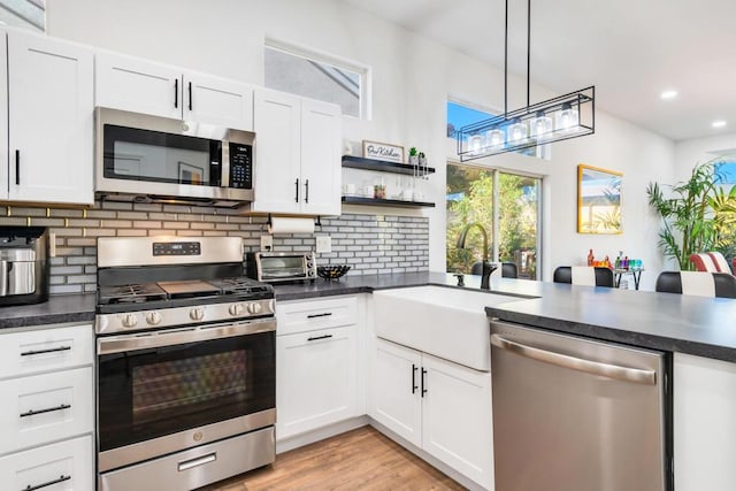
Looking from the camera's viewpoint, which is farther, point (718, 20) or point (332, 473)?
point (718, 20)

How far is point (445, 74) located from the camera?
12.5 feet

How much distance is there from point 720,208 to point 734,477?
22.6 feet

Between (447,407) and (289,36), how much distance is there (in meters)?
2.71

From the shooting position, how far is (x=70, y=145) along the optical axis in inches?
73.1

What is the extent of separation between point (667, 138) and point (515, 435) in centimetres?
765

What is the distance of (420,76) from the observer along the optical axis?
11.8ft

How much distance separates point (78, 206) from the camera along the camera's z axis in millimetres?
2045

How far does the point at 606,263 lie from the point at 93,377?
5813 mm

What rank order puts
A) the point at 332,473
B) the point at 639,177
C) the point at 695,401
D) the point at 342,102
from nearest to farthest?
the point at 695,401 < the point at 332,473 < the point at 342,102 < the point at 639,177

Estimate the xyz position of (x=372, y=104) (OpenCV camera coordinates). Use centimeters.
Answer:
(3, -120, 330)

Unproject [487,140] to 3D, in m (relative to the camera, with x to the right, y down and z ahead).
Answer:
(0.83, -0.73, 2.71)

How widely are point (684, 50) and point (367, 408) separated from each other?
4.47 m

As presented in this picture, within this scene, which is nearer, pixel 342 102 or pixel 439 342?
pixel 439 342

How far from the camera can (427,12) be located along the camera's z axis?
10.6 feet

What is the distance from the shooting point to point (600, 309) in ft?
5.21

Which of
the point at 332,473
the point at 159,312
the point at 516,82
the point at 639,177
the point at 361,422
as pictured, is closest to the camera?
the point at 159,312

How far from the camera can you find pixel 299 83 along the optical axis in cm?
304

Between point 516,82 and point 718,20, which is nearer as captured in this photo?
point 718,20

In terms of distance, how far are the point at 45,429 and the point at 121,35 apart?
6.82ft

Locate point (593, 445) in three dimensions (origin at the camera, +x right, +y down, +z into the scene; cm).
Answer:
(78, 69, 134)

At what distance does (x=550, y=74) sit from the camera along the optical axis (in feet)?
14.3

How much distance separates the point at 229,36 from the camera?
103 inches
